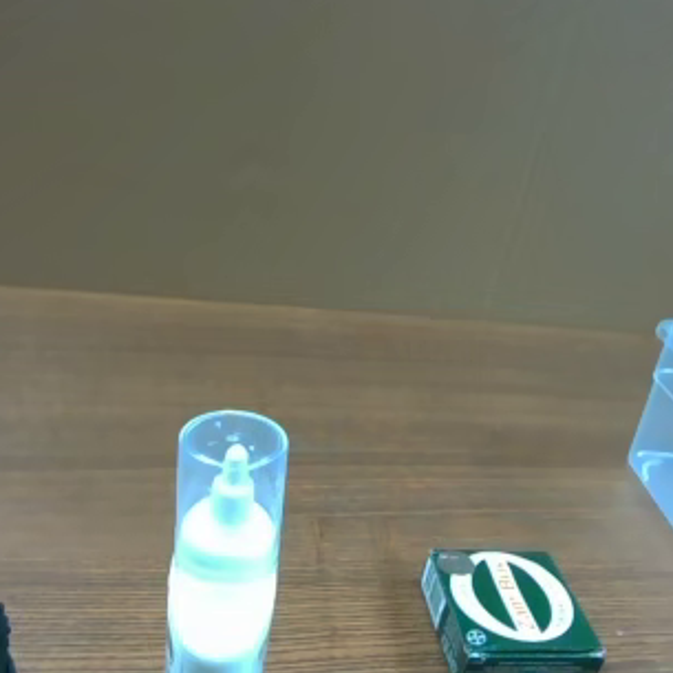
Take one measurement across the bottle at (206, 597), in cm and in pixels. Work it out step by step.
Actual size ≈ 2.8 cm
Opposite edges: (169, 595), (275, 602)
Apparent size = √((275 − 169)² + (602 − 595)²) = 106 px
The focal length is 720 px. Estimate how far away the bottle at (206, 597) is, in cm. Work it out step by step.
Depth = focal length × actual size / apparent size = 720 × 2.8 / 106 = 19.0 cm
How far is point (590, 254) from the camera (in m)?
0.65
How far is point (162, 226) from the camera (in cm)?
57.5
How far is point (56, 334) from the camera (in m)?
0.52
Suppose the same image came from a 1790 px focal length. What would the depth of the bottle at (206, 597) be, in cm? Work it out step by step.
Depth = focal length × actual size / apparent size = 1790 × 2.8 / 106 = 47.3 cm
